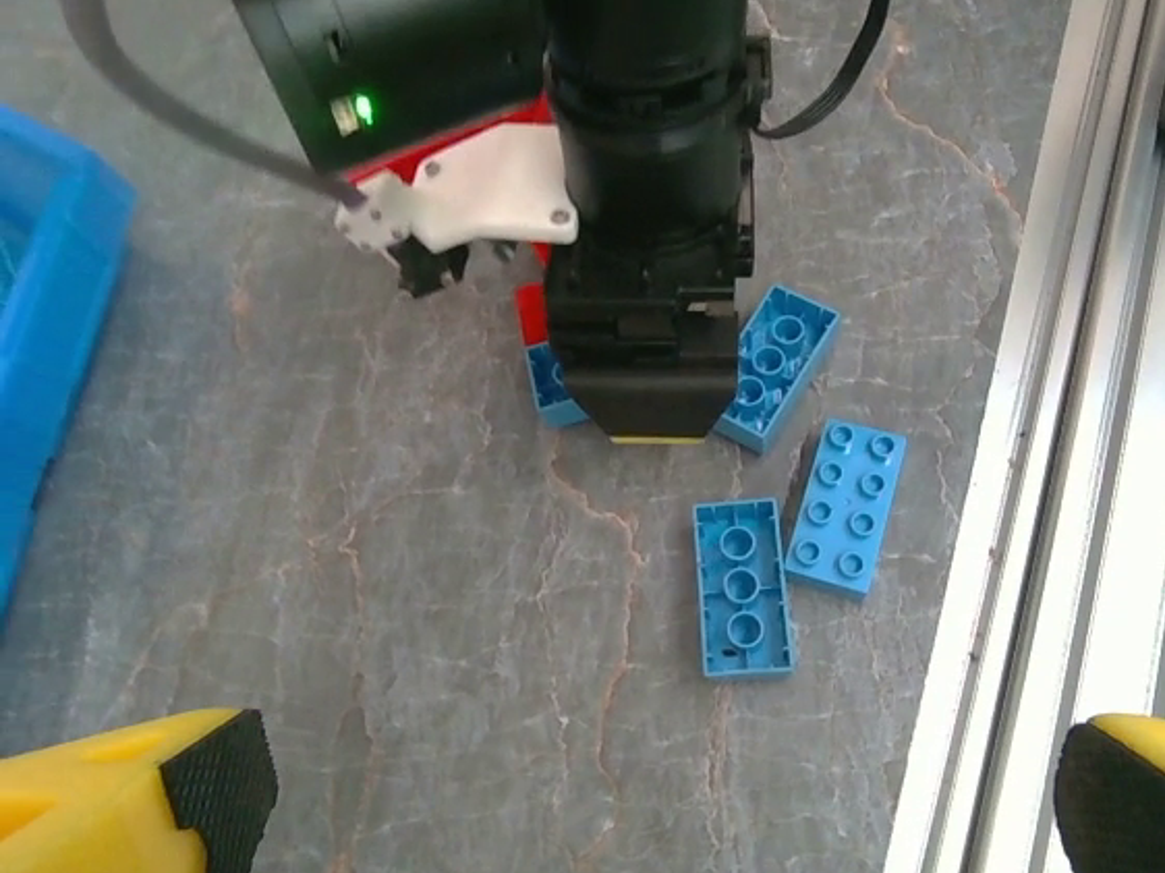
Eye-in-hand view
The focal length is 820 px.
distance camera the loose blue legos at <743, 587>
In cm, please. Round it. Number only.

30

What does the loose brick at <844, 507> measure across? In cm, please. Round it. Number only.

3

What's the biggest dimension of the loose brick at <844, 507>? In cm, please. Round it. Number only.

6

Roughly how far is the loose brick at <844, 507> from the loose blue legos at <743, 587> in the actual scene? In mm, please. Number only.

49

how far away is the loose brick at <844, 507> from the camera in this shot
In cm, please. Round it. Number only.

31

